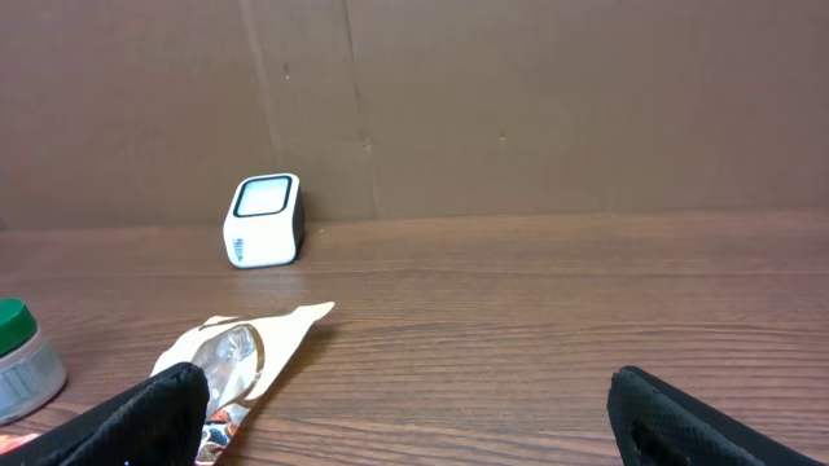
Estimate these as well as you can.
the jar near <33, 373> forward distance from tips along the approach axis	188 millimeters
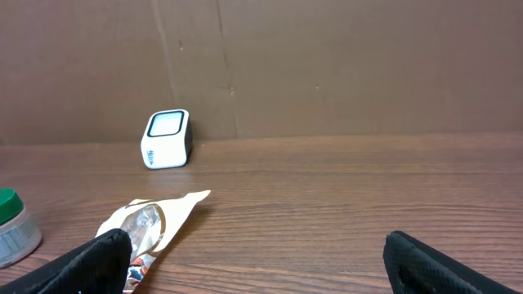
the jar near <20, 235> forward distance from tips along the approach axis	189 millimeters
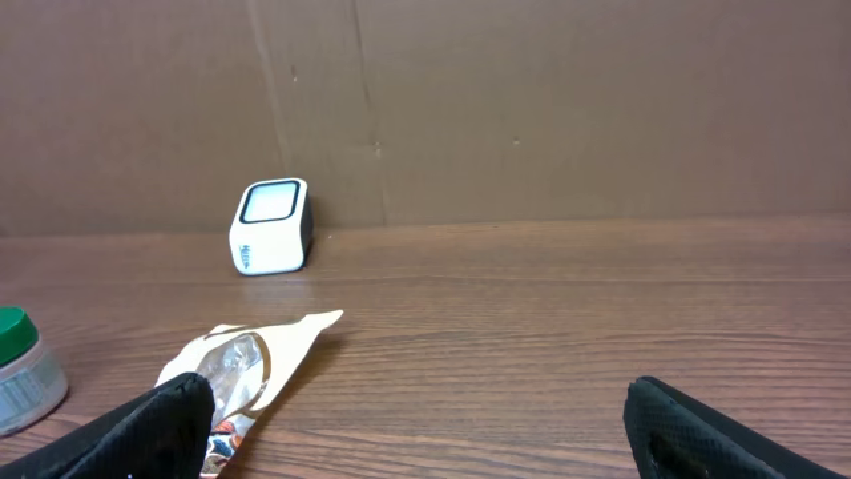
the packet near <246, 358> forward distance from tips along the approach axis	195 millimeters
